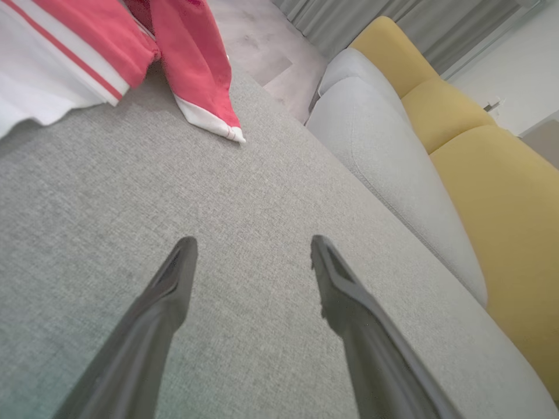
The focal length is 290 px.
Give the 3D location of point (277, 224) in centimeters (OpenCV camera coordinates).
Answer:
(-0.2, 1.1, 20.4)

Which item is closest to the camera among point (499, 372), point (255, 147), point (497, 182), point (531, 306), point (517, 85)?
point (255, 147)

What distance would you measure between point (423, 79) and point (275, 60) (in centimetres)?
133.3

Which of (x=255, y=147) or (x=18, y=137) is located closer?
(x=18, y=137)

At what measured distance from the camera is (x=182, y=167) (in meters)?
0.174

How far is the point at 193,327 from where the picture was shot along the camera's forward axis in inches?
5.00

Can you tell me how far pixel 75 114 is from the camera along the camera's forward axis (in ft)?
0.473

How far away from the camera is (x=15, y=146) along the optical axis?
0.378 ft

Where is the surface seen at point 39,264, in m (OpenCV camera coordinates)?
(-0.093, 0.021, 0.100)

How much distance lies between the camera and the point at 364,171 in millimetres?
617

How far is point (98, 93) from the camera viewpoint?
0.149m

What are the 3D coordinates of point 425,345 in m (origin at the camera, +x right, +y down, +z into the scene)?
(0.125, 0.117, 0.249)

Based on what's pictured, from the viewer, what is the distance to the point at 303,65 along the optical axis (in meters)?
2.349

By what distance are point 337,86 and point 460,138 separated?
66.8 cm

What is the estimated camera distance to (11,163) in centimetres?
11.1

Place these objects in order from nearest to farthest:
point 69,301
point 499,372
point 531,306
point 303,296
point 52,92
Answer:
point 69,301
point 52,92
point 303,296
point 499,372
point 531,306

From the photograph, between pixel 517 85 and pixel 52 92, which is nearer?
pixel 52 92

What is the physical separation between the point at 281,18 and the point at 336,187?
3188 mm

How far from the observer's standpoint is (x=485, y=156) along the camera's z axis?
123.7 cm

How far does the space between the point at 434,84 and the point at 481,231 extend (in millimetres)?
1661

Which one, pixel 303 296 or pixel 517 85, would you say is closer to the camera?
pixel 303 296

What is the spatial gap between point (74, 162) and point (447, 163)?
155.7 cm

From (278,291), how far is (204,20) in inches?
7.13
